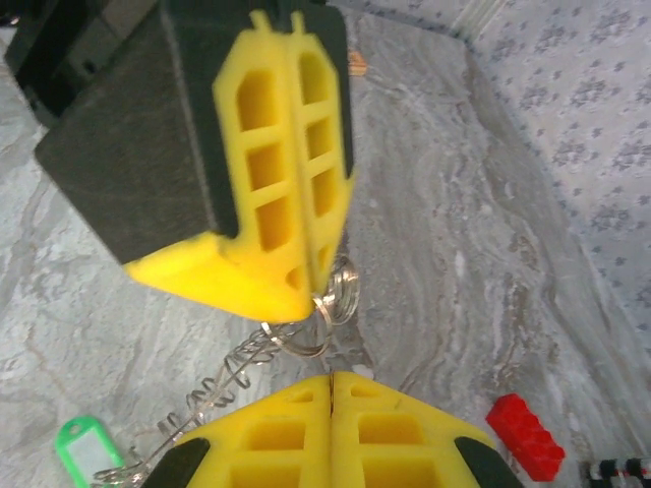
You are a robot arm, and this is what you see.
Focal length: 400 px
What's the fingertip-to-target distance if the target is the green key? 205mm
